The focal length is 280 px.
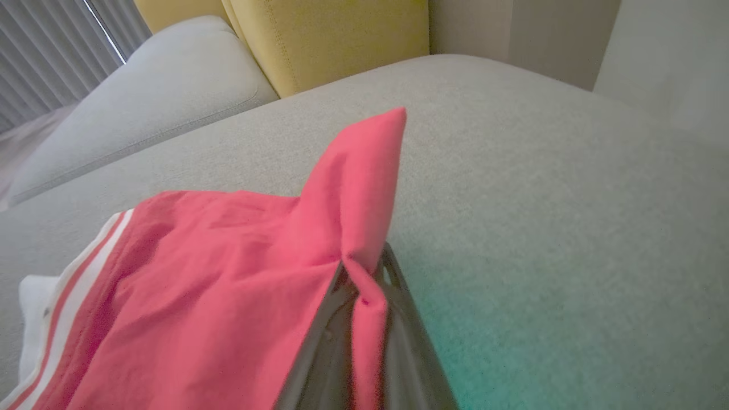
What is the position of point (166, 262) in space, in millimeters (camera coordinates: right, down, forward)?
(-109, 19, 153)

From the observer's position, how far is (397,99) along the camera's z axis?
0.310m

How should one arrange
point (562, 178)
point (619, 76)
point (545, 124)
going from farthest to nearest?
point (619, 76)
point (545, 124)
point (562, 178)

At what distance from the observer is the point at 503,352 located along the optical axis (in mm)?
124

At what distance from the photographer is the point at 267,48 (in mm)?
505

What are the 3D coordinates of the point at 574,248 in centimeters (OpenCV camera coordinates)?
(11.3, 1.1, 14.9)

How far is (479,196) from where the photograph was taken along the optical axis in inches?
7.38

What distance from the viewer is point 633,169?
7.05 inches

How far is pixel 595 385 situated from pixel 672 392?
1.07 inches

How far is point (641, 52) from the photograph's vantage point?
1.509ft

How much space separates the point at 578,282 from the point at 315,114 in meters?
0.287

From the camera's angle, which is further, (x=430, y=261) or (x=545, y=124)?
(x=545, y=124)

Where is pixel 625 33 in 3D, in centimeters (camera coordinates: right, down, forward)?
(46.6, -34.7, 47.1)

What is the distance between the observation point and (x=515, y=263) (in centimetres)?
15.1

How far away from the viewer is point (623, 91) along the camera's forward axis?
0.512m

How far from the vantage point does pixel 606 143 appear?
20.1cm

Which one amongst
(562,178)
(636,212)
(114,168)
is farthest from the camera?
(114,168)

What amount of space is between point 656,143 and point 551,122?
7.2 cm

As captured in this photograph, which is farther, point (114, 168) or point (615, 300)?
point (114, 168)

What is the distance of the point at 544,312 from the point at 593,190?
97 mm

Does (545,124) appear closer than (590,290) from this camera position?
No

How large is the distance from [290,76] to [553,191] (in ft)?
1.611

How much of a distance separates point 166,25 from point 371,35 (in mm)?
2480
